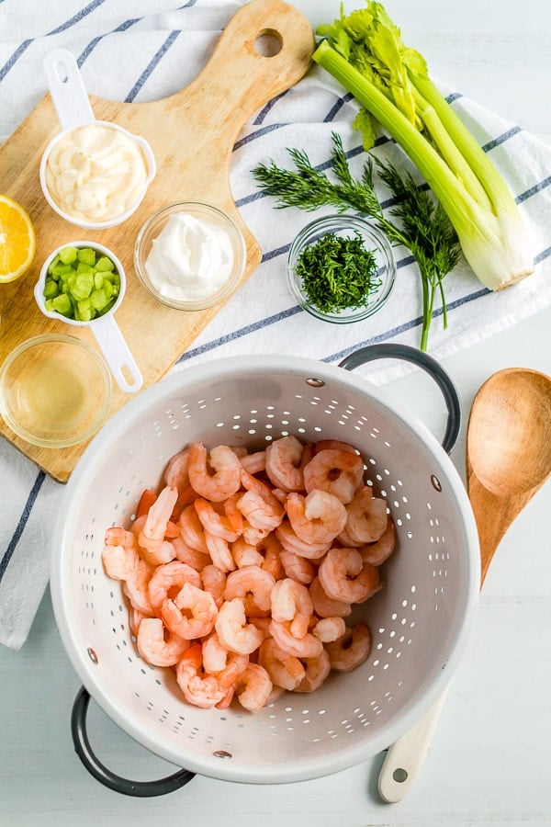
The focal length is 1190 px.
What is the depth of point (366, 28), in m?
0.819
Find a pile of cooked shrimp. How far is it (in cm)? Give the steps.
Pixel: (253, 568)
Edge pixels: (143, 659), (364, 469)
Apparent span = √((364 - 143)² + (659 - 469)²) = 291 px
True span ≈ 18.4 cm
Distance = focal length × true span / apparent span = 1190 × 18.4 / 291 = 75.2 cm
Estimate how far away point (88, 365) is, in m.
0.809
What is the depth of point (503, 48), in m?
0.877
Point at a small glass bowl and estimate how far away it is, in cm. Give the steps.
Pixel: (198, 214)
Edge pixels: (136, 238), (244, 267)
Apparent span = √((244 - 136)² + (267 - 238)²) = 112 px
True span ≈ 7.7 cm
Distance = focal length × true span / apparent span = 1190 × 7.7 / 112 = 81.8 cm
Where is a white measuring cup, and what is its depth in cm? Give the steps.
Pixel: (80, 117)
Edge pixels: (54, 49), (115, 225)
Apparent span = √((115 - 54)² + (225 - 49)²) = 186 px
True span ≈ 12.5 cm
Distance = focal length × true span / apparent span = 1190 × 12.5 / 186 = 80.0 cm
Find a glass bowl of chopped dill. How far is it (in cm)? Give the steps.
Pixel: (341, 268)
Edge pixels: (308, 224), (374, 312)
Apparent span = √((374 - 308)² + (312 - 224)²) = 110 px
True span ≈ 7.7 cm
Distance = focal length × true span / apparent span = 1190 × 7.7 / 110 = 83.3 cm
